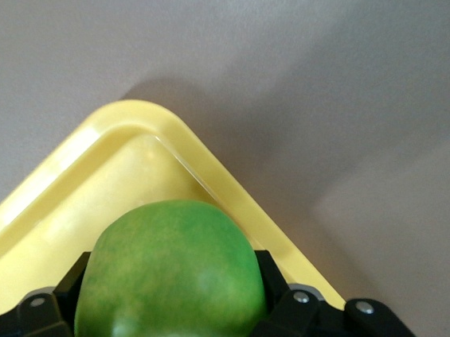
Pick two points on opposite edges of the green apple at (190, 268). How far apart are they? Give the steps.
Real size ≈ 7.1 cm
Opposite edges: (86, 268), (259, 268)
Size in the image = 259 - 86 = 173 px
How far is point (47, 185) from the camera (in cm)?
17.0
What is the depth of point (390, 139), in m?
0.18
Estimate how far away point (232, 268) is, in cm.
11.8
